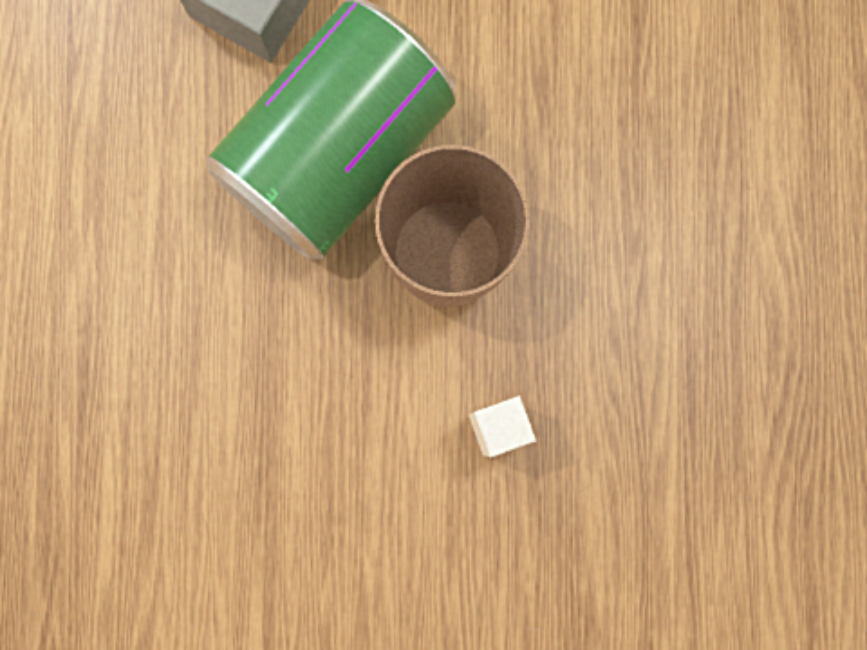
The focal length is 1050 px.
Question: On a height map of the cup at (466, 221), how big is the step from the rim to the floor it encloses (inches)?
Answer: 3.2 inches

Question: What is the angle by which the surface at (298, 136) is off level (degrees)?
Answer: 2 deg

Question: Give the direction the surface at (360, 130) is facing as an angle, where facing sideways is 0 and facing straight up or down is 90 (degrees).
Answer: 61 deg

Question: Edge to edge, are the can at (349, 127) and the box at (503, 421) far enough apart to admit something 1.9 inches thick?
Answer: Yes

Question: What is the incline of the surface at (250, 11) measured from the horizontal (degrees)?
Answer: 0 deg

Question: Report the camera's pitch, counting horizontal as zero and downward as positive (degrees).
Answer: 84 deg

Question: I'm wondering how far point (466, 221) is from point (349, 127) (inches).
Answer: 3.6 inches

